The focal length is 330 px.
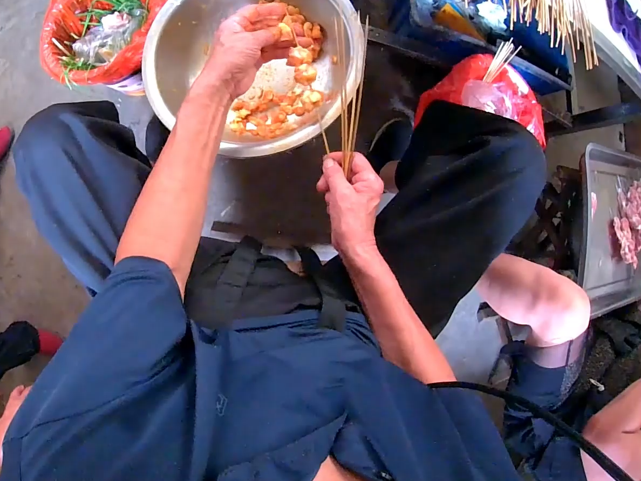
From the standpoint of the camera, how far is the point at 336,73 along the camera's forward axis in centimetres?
45.9

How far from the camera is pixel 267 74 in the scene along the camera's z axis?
1.630 feet

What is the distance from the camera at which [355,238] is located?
1.237 ft

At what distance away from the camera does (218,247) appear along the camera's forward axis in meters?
0.415

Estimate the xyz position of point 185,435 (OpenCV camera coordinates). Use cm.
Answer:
(-6.7, 11.1, 15.0)

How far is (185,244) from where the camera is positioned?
324 mm

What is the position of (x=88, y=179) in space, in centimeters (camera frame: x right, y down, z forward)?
(-23.3, -6.2, 27.3)

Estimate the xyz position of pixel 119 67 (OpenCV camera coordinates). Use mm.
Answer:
(-325, -297, 428)

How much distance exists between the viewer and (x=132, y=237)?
0.288m

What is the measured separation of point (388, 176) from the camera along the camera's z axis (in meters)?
0.586

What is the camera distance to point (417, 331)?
0.376 meters

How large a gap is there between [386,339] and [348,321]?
0.193 ft

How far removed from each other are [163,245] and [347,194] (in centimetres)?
20.6

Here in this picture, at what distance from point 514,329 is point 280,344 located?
0.384 metres

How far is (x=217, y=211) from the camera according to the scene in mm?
745
